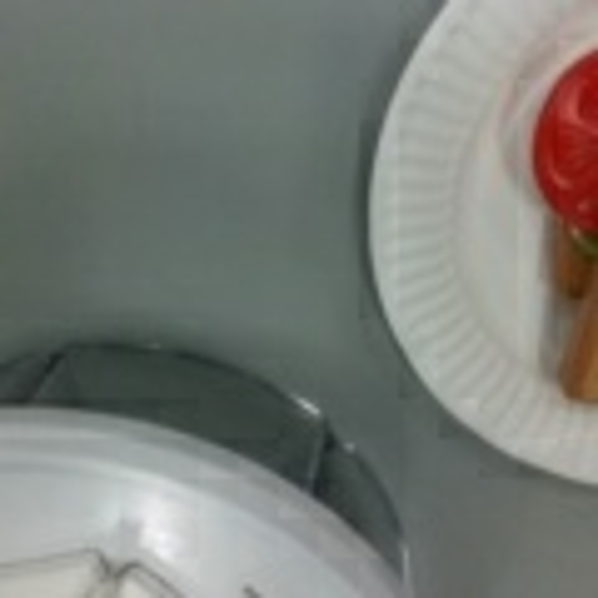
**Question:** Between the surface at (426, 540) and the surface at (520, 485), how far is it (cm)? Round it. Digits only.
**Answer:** 5

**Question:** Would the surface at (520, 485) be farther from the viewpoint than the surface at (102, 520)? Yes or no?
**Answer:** yes

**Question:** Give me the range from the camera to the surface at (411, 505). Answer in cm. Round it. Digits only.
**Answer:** 34

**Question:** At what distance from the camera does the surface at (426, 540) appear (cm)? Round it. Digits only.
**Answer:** 34

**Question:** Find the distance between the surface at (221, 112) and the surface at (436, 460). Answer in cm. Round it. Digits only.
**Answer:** 17

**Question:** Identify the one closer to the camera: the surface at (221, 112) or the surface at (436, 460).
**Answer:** surface at (221, 112)

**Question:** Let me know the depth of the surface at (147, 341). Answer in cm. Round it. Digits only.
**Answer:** 32

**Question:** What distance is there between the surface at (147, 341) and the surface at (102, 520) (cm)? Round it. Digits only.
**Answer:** 9

